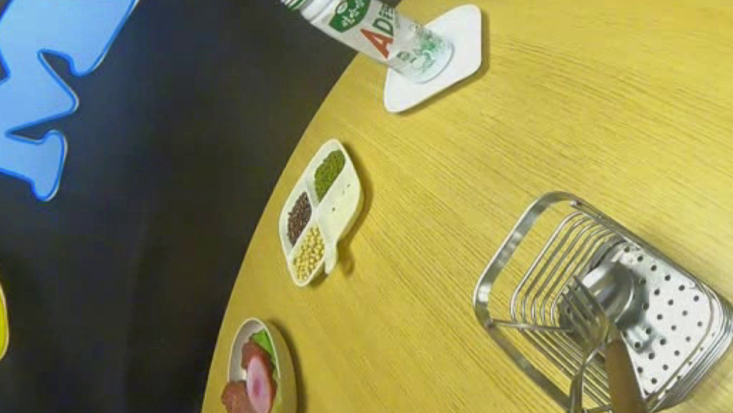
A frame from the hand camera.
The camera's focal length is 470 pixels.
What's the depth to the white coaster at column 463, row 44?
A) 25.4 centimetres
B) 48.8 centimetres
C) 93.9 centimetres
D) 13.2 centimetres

B)

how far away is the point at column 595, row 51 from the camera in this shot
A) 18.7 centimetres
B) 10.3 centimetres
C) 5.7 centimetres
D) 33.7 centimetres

D)

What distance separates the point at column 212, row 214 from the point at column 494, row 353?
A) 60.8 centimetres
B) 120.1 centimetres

A)

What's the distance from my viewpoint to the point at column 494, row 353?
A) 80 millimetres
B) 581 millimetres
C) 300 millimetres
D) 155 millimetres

C)

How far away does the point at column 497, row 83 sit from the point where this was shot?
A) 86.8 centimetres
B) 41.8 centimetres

B)

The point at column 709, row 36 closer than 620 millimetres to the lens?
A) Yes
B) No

A)

